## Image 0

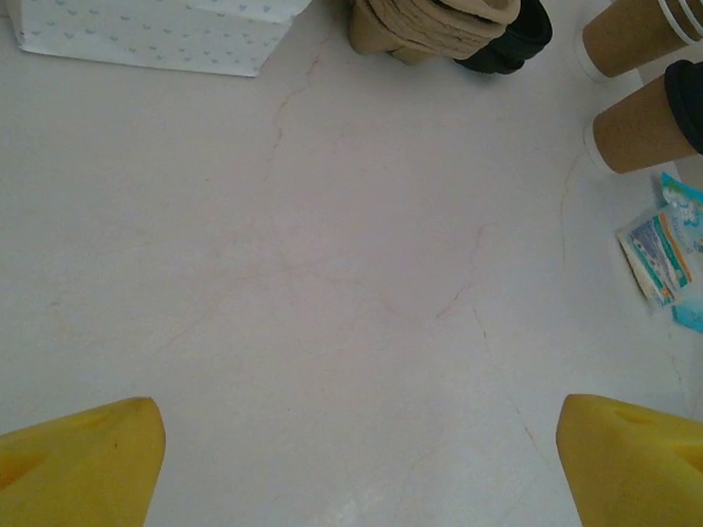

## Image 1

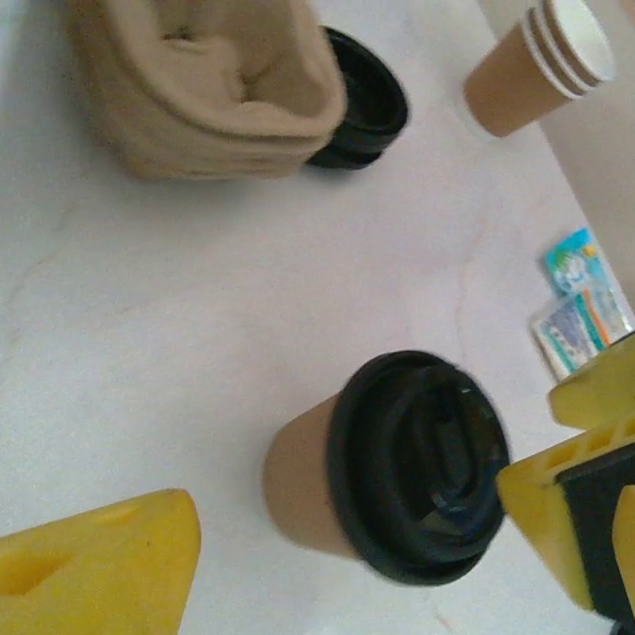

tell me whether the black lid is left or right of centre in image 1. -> Right
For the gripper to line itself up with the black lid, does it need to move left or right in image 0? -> Right
